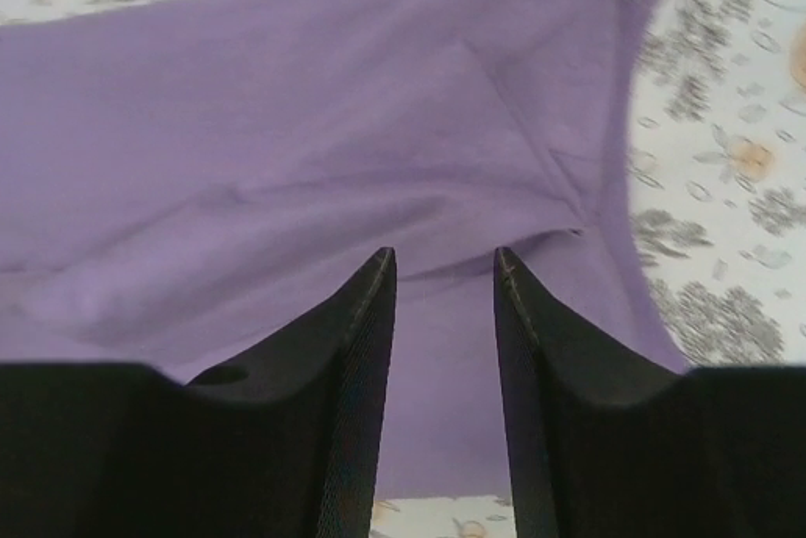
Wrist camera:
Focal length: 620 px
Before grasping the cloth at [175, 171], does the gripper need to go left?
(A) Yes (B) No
A
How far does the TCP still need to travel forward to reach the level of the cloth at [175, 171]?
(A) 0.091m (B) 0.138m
A
